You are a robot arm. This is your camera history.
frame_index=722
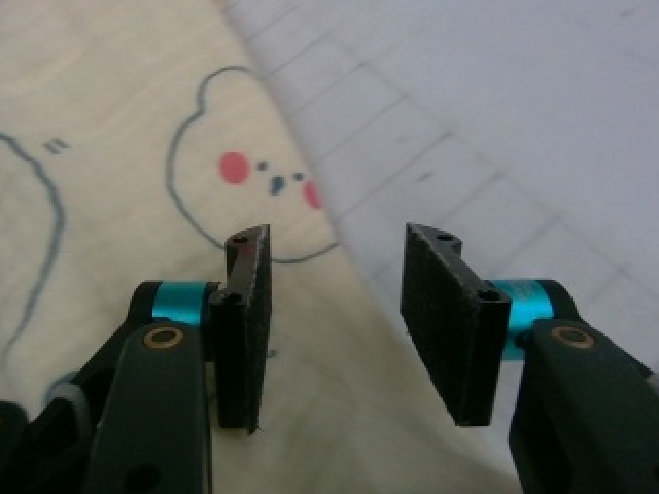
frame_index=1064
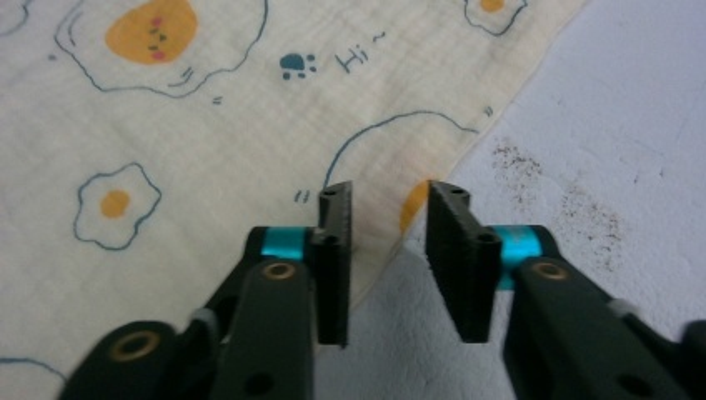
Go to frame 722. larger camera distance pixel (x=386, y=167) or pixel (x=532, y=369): pixel (x=386, y=167)
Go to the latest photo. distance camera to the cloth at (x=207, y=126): 0.131 m
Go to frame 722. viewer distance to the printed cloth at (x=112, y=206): 0.123 m
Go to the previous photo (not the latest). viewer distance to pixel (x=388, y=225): 0.129 m
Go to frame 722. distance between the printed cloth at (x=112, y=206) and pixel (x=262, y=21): 0.092 m
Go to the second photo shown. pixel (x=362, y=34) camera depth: 0.152 m
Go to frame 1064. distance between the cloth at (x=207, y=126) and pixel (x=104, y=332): 0.073 m
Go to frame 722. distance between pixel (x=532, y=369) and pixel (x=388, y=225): 0.067 m
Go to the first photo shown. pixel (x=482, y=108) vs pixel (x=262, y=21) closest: pixel (x=482, y=108)
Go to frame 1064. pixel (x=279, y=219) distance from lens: 0.117 m
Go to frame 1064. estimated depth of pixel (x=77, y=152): 0.126 m
